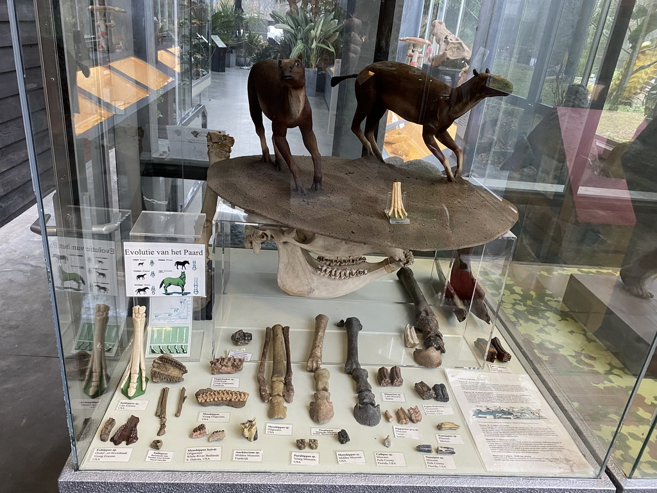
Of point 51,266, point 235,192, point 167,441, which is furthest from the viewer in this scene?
point 235,192

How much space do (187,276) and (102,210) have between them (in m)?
0.30

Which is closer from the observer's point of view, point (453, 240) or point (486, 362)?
point (453, 240)

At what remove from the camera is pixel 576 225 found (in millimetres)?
1714

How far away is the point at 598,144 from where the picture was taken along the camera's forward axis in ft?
5.09

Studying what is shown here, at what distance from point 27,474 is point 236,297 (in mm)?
866

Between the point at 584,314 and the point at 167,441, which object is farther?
the point at 584,314

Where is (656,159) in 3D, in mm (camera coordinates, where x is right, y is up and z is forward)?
(909, 241, 1359)

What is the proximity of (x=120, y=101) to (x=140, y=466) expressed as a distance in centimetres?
109

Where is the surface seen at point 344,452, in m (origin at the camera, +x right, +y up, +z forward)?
(0.04, -0.53, 1.27)

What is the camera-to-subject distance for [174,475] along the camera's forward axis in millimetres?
1163

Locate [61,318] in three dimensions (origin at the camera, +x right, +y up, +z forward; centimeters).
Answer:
(-61, -16, 112)

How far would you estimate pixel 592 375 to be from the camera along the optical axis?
1.54 metres

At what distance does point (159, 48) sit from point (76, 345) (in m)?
1.10

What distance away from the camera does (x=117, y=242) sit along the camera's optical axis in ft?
4.60

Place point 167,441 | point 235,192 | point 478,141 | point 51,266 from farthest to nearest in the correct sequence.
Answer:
point 478,141
point 235,192
point 167,441
point 51,266

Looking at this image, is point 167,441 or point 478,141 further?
point 478,141

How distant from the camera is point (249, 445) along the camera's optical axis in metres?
1.26

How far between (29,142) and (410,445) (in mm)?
1141

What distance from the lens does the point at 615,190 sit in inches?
59.6

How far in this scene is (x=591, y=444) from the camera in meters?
1.40

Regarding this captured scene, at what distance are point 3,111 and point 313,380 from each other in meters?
2.55

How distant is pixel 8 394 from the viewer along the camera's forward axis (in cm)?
182
